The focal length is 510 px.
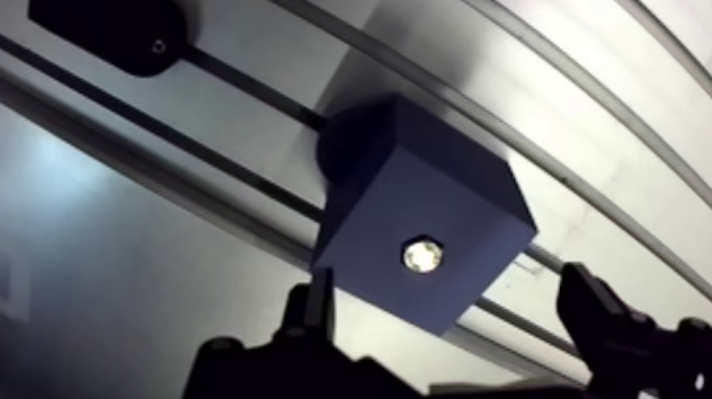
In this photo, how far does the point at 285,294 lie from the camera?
1.015 ft

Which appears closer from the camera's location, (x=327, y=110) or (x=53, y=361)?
(x=327, y=110)

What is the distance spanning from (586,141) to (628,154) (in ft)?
0.10

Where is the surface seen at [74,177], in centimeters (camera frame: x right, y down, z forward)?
(-17.6, -1.5, 27.9)

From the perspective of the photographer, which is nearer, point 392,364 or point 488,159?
point 488,159

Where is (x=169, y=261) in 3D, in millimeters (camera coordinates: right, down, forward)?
(-119, 39, 305)

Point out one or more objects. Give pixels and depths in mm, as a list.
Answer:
- bolt [421,253]: 216 mm
- blue block [384,188]: 203 mm
- table [673,129]: 248 mm

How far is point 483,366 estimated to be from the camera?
333 millimetres

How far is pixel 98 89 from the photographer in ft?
0.88

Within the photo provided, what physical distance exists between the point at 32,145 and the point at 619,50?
0.35 meters

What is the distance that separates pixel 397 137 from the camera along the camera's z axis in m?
0.20

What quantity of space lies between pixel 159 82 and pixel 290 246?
0.410ft

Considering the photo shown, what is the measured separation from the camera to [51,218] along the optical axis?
0.30 meters

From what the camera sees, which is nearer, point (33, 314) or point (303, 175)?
point (303, 175)

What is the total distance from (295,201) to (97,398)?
28.6 cm

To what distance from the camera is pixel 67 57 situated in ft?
0.83

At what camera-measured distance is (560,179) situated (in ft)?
0.92

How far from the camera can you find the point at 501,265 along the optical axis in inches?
8.57
